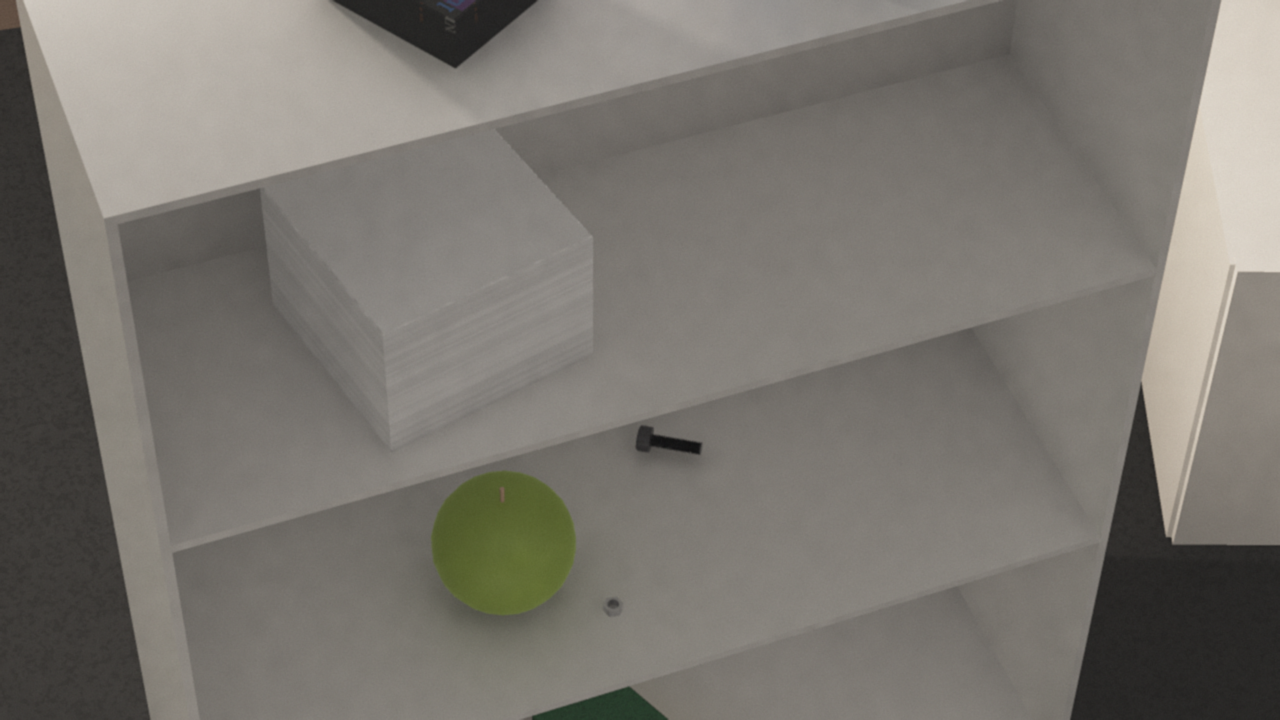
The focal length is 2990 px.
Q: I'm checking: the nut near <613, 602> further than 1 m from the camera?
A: Yes
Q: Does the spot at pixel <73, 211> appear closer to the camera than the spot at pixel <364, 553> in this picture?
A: Yes
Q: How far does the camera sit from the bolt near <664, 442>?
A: It's about 1.71 m away.
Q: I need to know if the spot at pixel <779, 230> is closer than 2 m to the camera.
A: Yes
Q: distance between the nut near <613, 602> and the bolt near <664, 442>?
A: Just about 0.11 m.
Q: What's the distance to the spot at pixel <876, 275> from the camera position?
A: The spot at pixel <876, 275> sits about 1.51 m away.
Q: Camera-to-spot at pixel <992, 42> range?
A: About 1.61 m.
